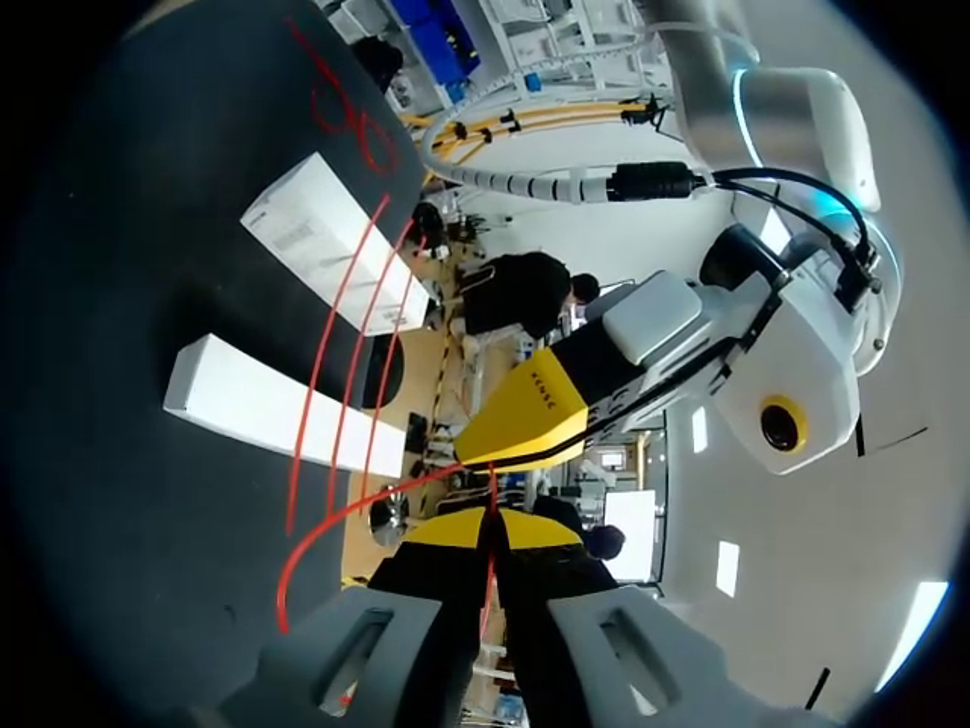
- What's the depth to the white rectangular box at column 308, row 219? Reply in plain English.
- Close to 10.5 inches.
